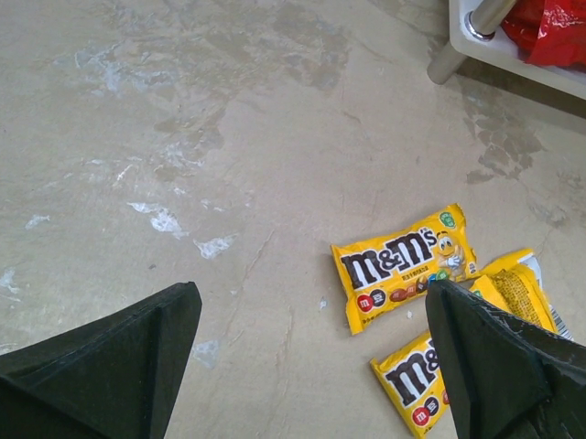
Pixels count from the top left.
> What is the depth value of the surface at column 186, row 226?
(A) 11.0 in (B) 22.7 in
A
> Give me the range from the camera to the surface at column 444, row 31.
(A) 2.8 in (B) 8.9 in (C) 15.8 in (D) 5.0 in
C
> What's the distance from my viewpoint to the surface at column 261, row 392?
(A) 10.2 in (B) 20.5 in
A
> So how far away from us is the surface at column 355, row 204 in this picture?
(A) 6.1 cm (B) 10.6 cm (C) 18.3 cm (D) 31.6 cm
D
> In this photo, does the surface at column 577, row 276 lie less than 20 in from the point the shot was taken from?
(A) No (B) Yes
B
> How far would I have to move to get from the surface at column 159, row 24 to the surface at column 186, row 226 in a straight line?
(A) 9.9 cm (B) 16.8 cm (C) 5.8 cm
B
